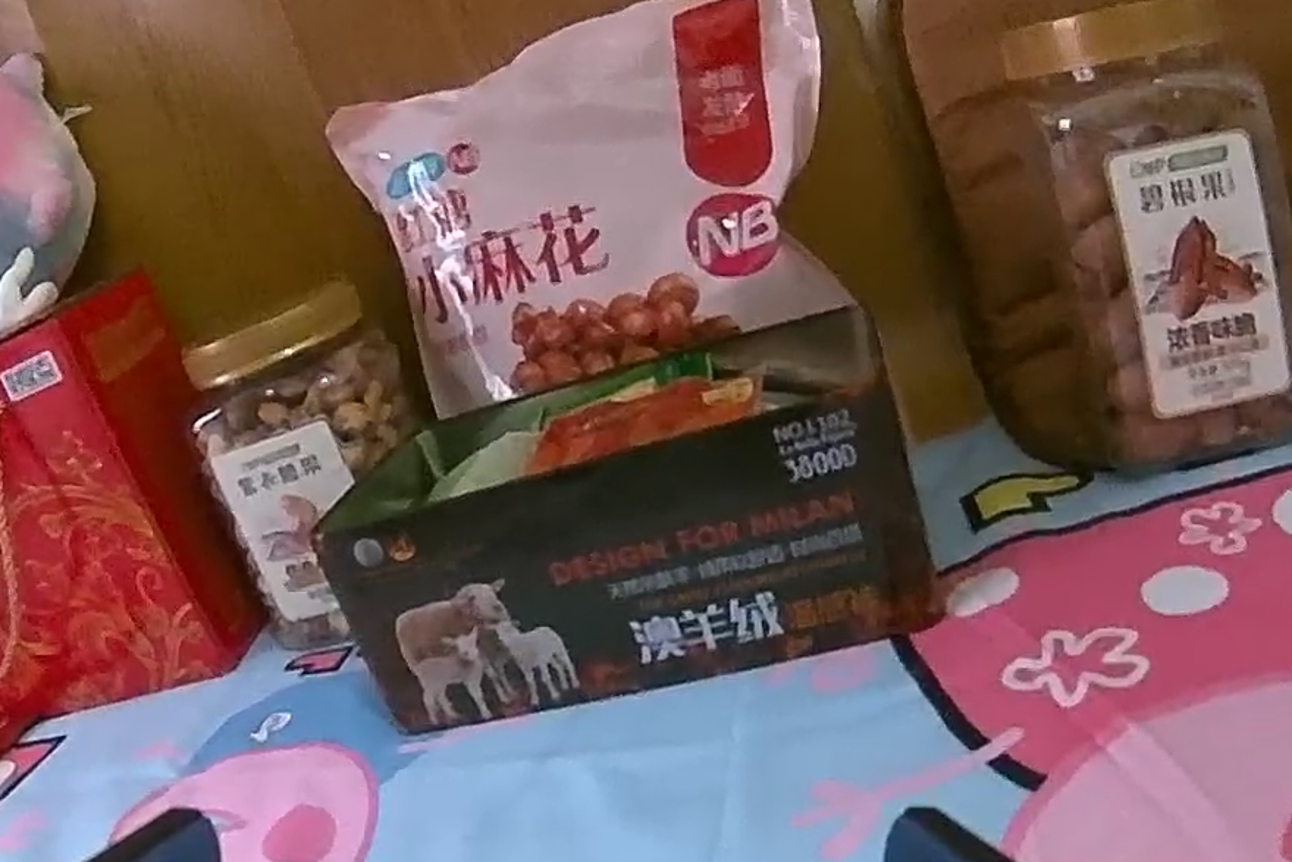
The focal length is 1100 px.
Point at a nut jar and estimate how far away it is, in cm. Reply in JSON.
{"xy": [1159, 138], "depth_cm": 31.0}
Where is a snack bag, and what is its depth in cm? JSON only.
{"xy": [579, 210], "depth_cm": 45.9}
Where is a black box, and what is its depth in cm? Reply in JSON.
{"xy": [750, 542], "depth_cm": 33.8}
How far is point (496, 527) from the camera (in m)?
0.356
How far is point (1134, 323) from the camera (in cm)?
33.9
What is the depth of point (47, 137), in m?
0.489
